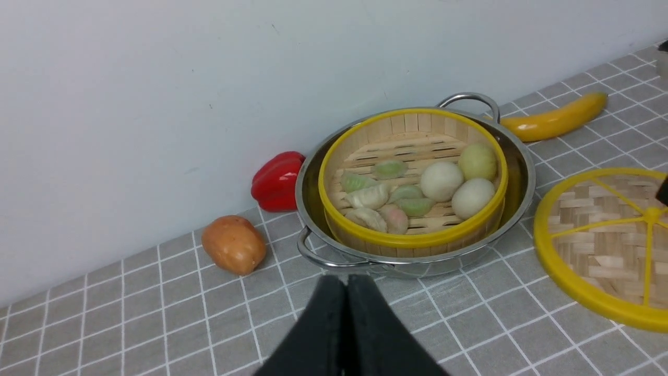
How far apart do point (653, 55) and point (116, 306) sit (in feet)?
3.00

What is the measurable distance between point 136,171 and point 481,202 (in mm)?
399

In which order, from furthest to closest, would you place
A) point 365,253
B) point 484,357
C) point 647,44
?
point 647,44, point 365,253, point 484,357

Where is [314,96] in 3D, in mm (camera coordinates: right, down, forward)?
(-28, -123, 598)

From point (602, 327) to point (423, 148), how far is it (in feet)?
0.93

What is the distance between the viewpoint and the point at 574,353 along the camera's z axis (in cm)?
44.1

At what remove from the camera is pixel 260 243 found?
56.1 centimetres

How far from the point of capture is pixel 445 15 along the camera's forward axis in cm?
60.1

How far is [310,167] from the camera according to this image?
58.9 centimetres

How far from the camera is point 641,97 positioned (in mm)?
722

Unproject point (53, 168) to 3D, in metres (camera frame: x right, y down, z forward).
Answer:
(-0.312, -0.028, 0.522)

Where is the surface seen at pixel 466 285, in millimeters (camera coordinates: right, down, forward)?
(142, 101, 515)

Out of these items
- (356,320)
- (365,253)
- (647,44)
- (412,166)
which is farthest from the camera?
(647,44)

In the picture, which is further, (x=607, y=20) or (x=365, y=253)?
(x=607, y=20)

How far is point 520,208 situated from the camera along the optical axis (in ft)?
1.64

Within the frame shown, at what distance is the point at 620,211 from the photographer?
1.744 ft

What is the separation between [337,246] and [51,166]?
1.071 feet

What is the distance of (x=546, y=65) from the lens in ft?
2.37

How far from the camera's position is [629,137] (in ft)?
2.15

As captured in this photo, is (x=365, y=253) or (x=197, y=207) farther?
(x=197, y=207)

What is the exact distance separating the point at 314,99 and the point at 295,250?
0.19 meters

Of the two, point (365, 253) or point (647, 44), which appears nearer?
point (365, 253)

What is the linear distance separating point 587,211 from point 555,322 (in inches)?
5.94
